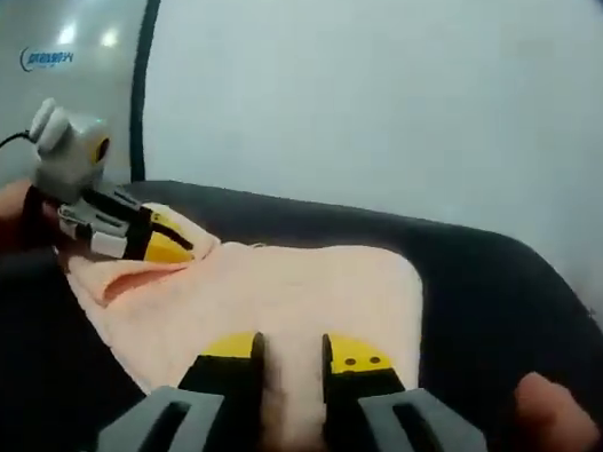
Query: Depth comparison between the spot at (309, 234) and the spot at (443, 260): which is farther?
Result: the spot at (309, 234)
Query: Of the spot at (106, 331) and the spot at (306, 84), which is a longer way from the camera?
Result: the spot at (306, 84)
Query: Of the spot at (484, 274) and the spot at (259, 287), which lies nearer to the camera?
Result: the spot at (259, 287)
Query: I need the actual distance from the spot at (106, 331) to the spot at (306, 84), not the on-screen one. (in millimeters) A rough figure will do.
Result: 550 millimeters
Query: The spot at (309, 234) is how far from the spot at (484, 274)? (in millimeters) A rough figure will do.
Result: 240 millimeters
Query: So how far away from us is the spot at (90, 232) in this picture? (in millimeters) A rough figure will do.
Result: 137 millimeters
